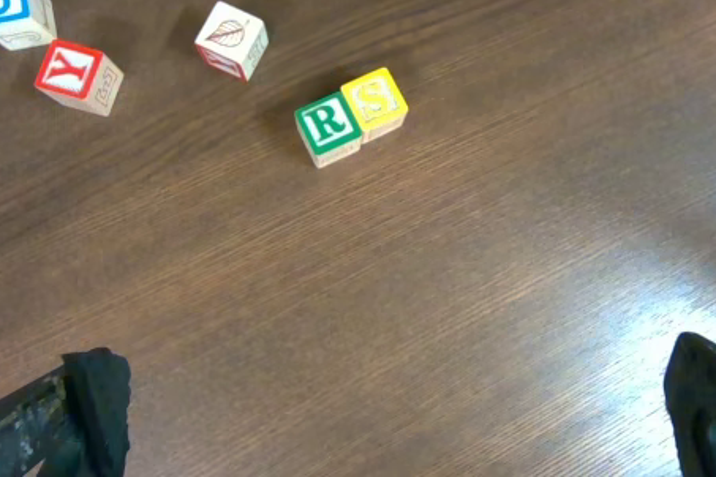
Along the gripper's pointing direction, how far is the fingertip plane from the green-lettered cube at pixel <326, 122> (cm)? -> The green-lettered cube at pixel <326, 122>: 21.1 cm.
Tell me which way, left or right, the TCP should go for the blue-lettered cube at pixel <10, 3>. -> I'd say left.
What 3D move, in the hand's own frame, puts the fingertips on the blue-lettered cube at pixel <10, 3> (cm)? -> In the end effector's own frame, reaching the blue-lettered cube at pixel <10, 3> takes a move of 21.2 cm left, 4.2 cm up and 23.7 cm forward.
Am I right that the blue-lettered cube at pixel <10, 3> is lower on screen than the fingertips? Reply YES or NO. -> NO.
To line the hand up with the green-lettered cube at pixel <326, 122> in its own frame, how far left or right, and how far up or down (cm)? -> The gripper should go 3.1 cm left and 2.1 cm down.
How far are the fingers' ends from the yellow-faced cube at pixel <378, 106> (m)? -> 0.220 m, roughly.
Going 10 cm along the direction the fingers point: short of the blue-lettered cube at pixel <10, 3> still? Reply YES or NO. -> YES
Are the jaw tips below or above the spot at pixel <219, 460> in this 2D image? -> In the 2D image, the jaw tips are above the spot at pixel <219, 460>.
